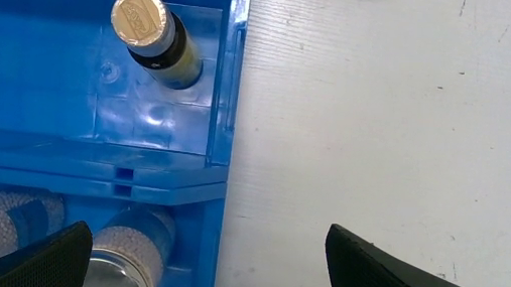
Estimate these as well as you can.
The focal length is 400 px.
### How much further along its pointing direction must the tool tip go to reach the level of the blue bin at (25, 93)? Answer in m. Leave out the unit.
0.202

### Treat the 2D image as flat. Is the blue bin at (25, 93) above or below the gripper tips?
Above.

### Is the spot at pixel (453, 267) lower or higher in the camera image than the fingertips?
Lower.

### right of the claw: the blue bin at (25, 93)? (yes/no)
No.

